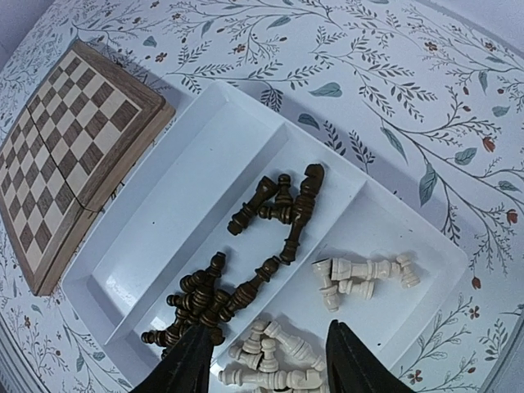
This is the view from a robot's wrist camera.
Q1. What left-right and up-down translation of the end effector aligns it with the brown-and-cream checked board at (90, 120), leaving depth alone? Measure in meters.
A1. 0.206 meters left, 0.047 meters up

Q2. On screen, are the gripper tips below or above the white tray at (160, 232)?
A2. below

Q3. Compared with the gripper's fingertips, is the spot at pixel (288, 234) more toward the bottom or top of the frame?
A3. top

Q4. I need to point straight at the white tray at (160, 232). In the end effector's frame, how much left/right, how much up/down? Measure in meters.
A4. 0.098 meters left, 0.053 meters down

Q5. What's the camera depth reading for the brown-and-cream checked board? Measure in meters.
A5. 0.280 meters

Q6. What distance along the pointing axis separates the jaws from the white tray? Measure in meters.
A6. 0.151 meters

